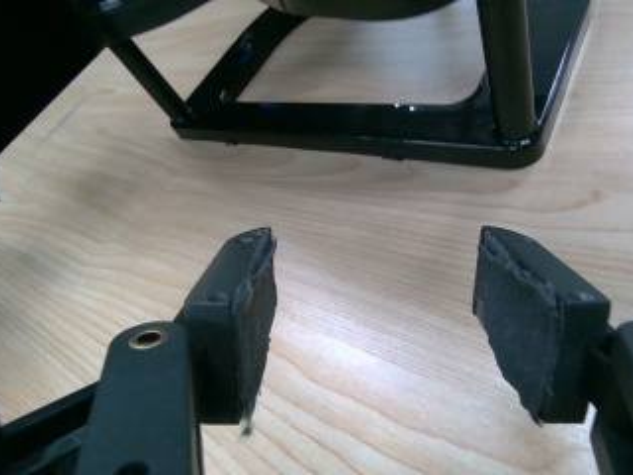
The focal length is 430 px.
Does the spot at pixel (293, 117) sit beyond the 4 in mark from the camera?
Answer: Yes
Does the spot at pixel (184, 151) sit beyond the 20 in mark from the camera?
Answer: No
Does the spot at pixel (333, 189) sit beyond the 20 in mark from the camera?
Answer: No
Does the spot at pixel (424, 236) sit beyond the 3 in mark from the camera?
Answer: Yes
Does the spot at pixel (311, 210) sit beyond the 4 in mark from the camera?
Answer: Yes
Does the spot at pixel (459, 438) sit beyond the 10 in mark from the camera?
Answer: No
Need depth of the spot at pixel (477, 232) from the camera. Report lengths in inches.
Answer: 7.1 in
